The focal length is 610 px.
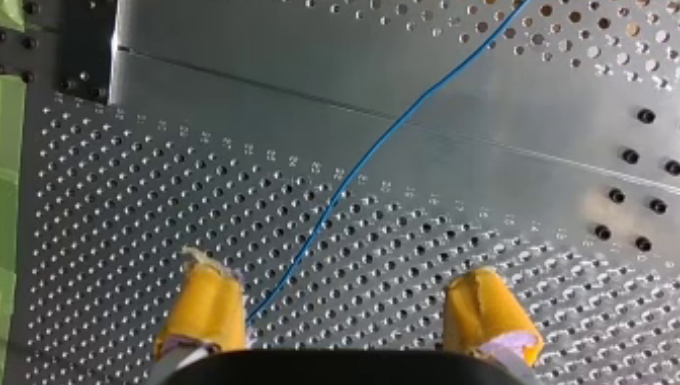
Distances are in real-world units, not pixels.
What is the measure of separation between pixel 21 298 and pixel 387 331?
36.5 centimetres

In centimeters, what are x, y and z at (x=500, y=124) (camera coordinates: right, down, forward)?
(12.1, -5.1, 45.8)

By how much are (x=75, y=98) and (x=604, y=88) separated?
16.84 inches

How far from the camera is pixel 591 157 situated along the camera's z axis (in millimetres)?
450

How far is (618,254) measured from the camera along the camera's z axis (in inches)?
18.21

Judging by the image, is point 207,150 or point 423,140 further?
point 207,150

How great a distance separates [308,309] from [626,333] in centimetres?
25.7

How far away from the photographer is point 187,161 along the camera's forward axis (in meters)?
0.525

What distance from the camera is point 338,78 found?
47.8cm

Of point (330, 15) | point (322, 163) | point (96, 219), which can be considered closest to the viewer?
point (330, 15)

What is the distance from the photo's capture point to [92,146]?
0.542 m

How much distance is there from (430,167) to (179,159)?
216 millimetres

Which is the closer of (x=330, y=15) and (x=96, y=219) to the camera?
(x=330, y=15)

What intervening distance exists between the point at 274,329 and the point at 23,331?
0.267m

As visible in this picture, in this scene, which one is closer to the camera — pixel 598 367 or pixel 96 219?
pixel 598 367

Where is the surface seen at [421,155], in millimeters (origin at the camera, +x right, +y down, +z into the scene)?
(64, -29, 478)

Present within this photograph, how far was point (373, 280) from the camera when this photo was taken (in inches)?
20.22

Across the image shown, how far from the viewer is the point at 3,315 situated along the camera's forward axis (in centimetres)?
61.3

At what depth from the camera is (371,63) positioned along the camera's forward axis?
1.539ft

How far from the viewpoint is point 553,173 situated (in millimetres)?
459

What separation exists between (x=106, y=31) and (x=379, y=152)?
0.814 ft

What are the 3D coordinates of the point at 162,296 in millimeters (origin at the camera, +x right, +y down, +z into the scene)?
(-164, 97, 565)

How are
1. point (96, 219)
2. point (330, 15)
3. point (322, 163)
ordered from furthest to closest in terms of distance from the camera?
point (96, 219)
point (322, 163)
point (330, 15)
